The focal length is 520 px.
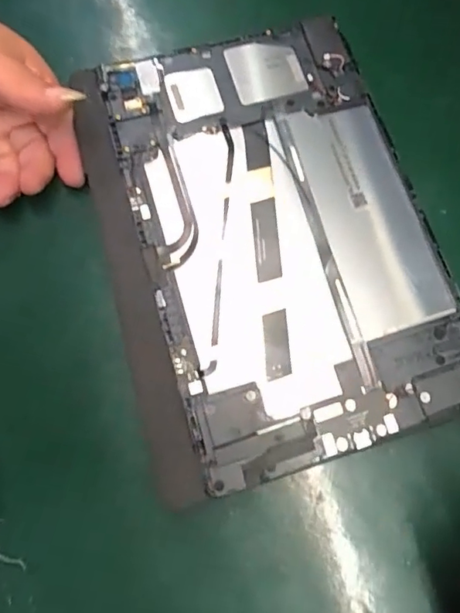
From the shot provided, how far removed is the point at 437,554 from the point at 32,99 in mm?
305

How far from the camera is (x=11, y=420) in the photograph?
0.954ft

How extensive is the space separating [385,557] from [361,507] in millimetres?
25

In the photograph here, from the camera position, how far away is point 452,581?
0.839ft

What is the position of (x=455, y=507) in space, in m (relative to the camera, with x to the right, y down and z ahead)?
(0.114, 0.098, 0.260)

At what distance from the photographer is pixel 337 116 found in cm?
28.7

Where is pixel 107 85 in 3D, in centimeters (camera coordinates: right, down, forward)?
(-6.9, -13.0, 29.8)

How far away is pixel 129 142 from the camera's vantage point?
290 mm

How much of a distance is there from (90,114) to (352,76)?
0.503 ft

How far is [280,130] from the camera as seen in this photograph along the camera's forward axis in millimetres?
287

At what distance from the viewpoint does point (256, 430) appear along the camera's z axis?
254 millimetres

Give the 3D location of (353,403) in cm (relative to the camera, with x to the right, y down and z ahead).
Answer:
(6.1, 4.5, 25.0)

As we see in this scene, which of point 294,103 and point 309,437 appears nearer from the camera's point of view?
point 309,437

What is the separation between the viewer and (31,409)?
11.47 inches

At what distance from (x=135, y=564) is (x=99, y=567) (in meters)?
0.017

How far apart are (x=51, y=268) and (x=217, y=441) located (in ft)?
0.443

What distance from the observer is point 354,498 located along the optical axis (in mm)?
269

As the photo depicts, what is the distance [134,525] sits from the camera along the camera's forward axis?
0.905 ft

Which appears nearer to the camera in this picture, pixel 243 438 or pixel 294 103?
pixel 243 438
